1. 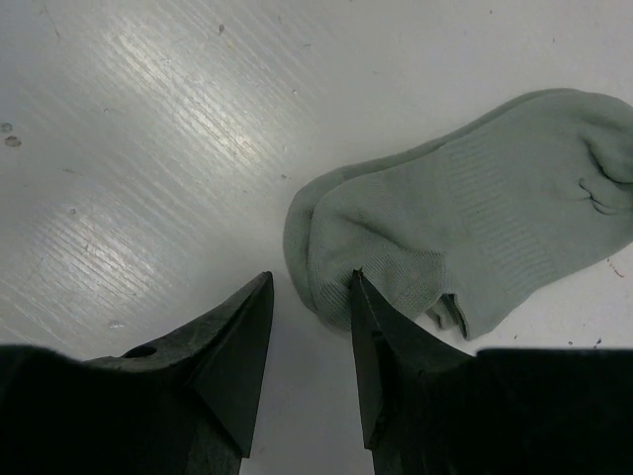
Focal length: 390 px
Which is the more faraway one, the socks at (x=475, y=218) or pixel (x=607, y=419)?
For the socks at (x=475, y=218) versus pixel (x=607, y=419), the deeper object is the socks at (x=475, y=218).

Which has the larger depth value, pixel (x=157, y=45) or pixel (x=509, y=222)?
Between pixel (x=157, y=45) and pixel (x=509, y=222), the one lying at greater depth is pixel (x=509, y=222).

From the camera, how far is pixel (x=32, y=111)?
Pixel (x=32, y=111) is at a depth of 5.3 in.

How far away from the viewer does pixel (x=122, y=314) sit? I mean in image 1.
In camera coordinates, pixel (x=122, y=314) has a depth of 5.5 in.

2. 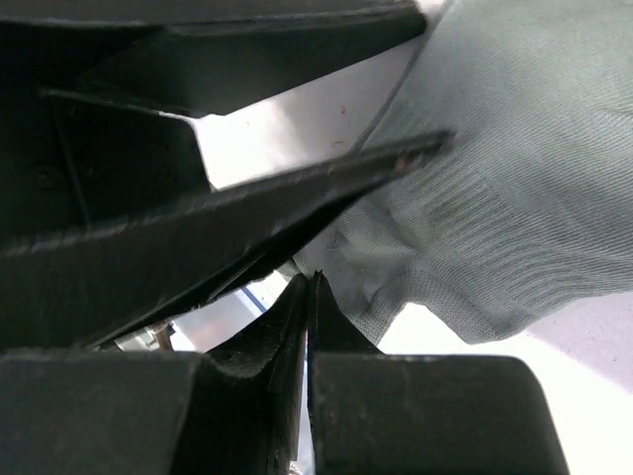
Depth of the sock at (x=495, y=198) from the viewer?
The estimated depth of the sock at (x=495, y=198) from the camera is 4.4 in.

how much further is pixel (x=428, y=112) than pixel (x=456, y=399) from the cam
The extra depth of pixel (x=428, y=112) over pixel (x=456, y=399) is 3.3 in.

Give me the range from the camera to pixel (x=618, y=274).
Pixel (x=618, y=274) sits 3.9 in from the camera.

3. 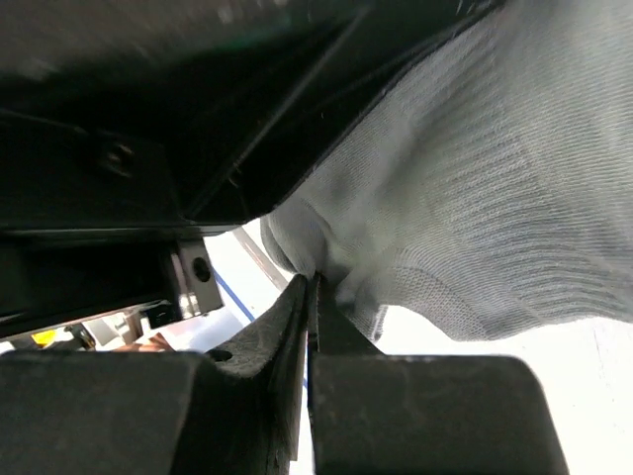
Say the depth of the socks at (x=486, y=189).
The socks at (x=486, y=189) sits 3.5 in from the camera.

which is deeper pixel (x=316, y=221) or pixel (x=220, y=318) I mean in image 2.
Of pixel (x=316, y=221) and pixel (x=220, y=318), the one sitting further away is pixel (x=220, y=318).

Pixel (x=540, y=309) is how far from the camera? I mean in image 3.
From the lens, pixel (x=540, y=309) is about 4.1 in away.

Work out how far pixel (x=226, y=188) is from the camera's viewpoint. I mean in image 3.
From the lens, pixel (x=226, y=188) is about 3.5 in away.

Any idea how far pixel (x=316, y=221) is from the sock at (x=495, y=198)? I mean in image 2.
The distance separating pixel (x=316, y=221) and the sock at (x=495, y=198) is roughly 2.1 in.

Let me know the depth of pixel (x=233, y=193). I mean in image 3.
Pixel (x=233, y=193) has a depth from the camera of 3.6 in.

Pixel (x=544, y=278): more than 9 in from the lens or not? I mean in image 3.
No.

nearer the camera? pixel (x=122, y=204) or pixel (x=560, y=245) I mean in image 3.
Of pixel (x=122, y=204) and pixel (x=560, y=245), the lower depth value goes to pixel (x=122, y=204).

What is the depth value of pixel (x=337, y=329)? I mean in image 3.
Relative to the camera, pixel (x=337, y=329) sits at a depth of 3.7 in.

